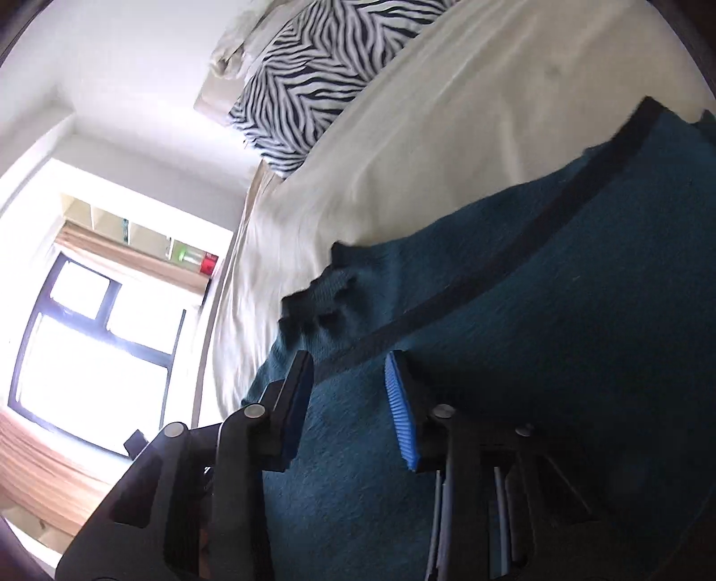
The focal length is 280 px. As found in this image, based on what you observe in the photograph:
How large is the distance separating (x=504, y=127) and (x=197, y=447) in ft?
0.635

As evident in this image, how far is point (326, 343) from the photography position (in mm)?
189

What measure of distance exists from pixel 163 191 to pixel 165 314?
1155mm

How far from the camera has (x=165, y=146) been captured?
158.5cm

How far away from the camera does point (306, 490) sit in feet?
0.458

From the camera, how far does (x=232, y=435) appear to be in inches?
2.49

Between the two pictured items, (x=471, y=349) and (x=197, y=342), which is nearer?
(x=471, y=349)

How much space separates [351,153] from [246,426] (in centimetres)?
29.6

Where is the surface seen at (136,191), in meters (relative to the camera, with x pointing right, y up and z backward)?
(-1.560, 0.726, -1.507)

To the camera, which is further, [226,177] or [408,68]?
[226,177]

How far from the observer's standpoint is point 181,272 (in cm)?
217.6

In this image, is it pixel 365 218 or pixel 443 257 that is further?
pixel 365 218

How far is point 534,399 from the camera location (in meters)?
0.071

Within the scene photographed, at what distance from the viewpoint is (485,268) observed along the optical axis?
105 mm

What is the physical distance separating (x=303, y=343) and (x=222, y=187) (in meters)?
2.229

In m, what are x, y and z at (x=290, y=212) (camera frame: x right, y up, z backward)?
(-0.089, 0.120, -0.412)

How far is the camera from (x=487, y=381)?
8.7 centimetres

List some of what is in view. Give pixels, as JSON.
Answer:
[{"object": "window", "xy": [89, 349]}]
